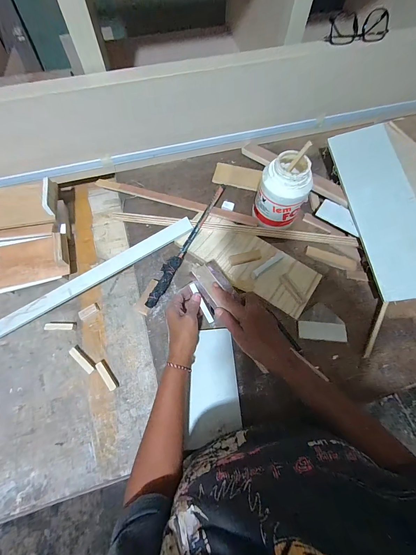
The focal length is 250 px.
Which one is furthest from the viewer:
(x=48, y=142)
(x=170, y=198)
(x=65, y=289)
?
(x=48, y=142)

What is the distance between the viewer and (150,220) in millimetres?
561

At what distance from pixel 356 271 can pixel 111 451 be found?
59.8 centimetres

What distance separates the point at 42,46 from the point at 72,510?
240.3 cm

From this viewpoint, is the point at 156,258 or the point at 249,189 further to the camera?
the point at 249,189

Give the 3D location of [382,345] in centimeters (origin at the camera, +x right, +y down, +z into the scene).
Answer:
(33.5, 13.0, 48.0)

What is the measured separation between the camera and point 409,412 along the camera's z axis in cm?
121.5

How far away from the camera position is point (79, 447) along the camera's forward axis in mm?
456

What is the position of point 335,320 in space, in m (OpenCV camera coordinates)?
(0.253, 0.085, 0.495)

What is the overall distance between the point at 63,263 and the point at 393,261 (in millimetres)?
715

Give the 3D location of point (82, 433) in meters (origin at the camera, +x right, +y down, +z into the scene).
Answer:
(-0.233, 0.290, 0.466)

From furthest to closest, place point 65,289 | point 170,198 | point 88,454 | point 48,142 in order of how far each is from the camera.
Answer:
1. point 48,142
2. point 170,198
3. point 65,289
4. point 88,454

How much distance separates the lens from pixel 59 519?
107.4 cm

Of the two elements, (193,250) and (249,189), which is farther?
(249,189)

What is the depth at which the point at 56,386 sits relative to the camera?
498 millimetres

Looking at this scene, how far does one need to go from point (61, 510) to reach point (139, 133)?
154.0 centimetres

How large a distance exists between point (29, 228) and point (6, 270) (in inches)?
4.31

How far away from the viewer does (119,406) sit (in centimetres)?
48.3

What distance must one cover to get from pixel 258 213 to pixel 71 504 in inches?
56.39

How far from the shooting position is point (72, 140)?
0.713 metres

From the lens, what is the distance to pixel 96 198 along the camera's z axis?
2.202 feet

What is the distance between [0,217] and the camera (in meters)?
0.550

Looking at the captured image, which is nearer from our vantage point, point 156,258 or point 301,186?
point 301,186
